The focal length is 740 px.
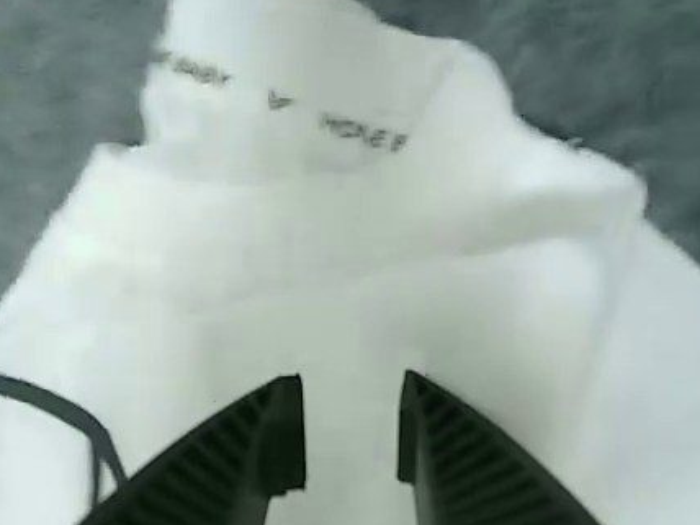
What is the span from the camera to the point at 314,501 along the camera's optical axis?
0.155 meters

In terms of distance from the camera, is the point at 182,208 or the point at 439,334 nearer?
the point at 439,334

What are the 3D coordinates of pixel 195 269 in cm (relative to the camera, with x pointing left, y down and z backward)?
(3.6, 0.2, -17.2)

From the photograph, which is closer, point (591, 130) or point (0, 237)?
point (591, 130)

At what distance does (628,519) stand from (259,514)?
7.3cm

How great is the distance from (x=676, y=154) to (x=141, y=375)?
12.8 cm

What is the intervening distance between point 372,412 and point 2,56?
0.146 meters

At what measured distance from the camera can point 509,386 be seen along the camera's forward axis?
0.476 ft

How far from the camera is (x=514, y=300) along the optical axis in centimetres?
14.6

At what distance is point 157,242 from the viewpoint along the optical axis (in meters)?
0.175

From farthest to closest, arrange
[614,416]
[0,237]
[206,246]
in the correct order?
[0,237]
[206,246]
[614,416]

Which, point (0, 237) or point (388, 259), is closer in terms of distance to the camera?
point (388, 259)

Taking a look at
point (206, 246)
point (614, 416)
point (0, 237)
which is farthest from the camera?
point (0, 237)

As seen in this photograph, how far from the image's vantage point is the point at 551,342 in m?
0.144

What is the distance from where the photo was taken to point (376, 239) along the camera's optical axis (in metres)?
0.160

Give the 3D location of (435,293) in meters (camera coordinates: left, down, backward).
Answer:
(-0.018, 0.006, -0.153)

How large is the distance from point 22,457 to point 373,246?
3.87 inches

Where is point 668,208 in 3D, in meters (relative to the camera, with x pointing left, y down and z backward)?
(-0.065, -0.011, -0.152)

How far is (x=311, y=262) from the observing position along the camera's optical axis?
164 millimetres

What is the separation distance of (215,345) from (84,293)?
3.8 centimetres

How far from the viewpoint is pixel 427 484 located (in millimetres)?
103

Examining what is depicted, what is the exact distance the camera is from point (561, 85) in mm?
164
